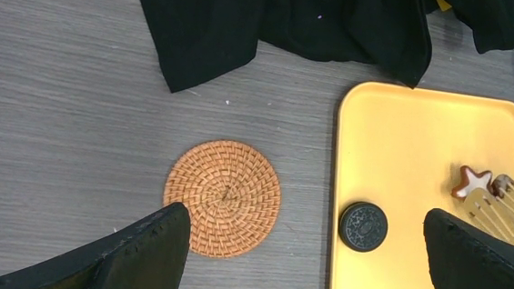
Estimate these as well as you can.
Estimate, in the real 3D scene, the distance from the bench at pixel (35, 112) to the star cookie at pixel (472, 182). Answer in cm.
~38.7 centimetres
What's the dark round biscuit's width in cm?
~4.6 centimetres
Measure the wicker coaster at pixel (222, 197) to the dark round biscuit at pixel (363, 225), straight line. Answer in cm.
~12.7 centimetres
